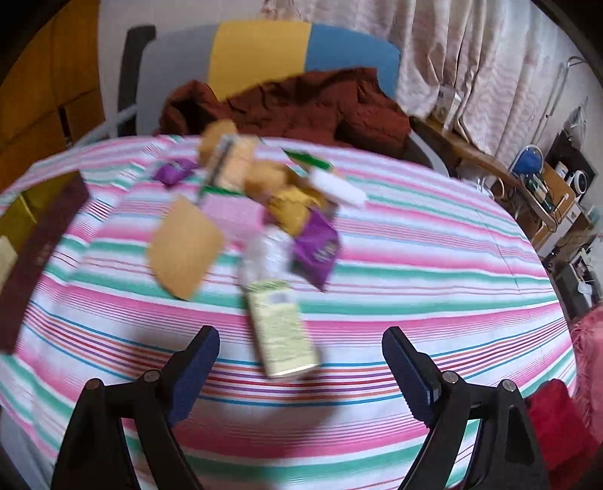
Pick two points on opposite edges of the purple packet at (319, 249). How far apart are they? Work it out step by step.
Actual span ≈ 3.9 cm
Edges: (295, 238), (336, 257)
Span in the image = √((336 − 295)² + (257 − 238)²) = 45 px
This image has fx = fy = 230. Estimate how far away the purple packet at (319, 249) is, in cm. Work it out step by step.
Distance = focal length × actual span / span in the image = 230 × 3.9 / 45 = 19.9 cm
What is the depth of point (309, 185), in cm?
20.7
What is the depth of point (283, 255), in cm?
18.7
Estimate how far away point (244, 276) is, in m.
0.19
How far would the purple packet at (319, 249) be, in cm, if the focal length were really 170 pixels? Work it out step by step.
Distance = focal length × actual span / span in the image = 170 × 3.9 / 45 = 14.7 cm
